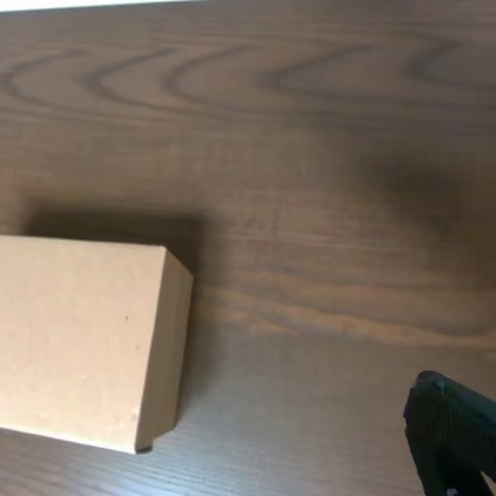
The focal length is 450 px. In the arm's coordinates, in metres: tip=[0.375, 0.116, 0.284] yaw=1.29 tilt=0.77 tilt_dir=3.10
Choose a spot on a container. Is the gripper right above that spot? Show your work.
Container: pixel (40, 338)
Going straight down, the gripper lands at: (268, 397)
Error right in the image ≈ -0.147 m
Error up in the image ≈ 0.039 m
Image right, in the arm's axes = (cos(yaw), sin(yaw)) = (cos(1.29), sin(1.29)) = (0.277, 0.961)
Image up, in the arm's axes = (-sin(yaw), cos(yaw)) = (-0.961, 0.277)
Move = error right * image right + error up * image up = -0.147 * (0.277, 0.961) + 0.039 * (-0.961, 0.277) = (-0.078, -0.130) m
Goal = tip + move = (0.375, 0.116) + (-0.078, -0.130) = (0.297, -0.014) m
Length of the move = sqrt((-0.078)^2 + (-0.130)^2) = 0.152 m
Lined up (within 0.02 m)? 0.152 >= 0.02, so no
